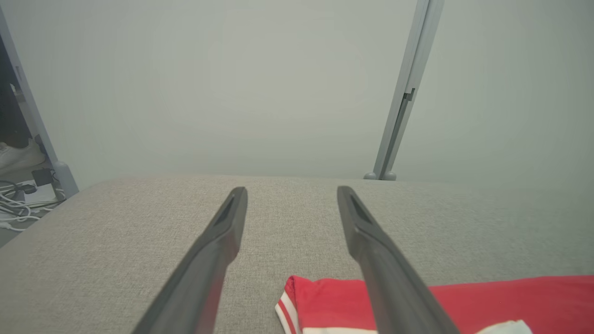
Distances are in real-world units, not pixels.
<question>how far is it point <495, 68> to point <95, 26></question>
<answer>Roughly 41.2 inches in a straight line.</answer>
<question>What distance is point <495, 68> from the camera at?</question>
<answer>About 24.2 inches from the camera.</answer>
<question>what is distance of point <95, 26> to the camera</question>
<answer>The camera is 19.9 inches from point <95, 26>.</answer>
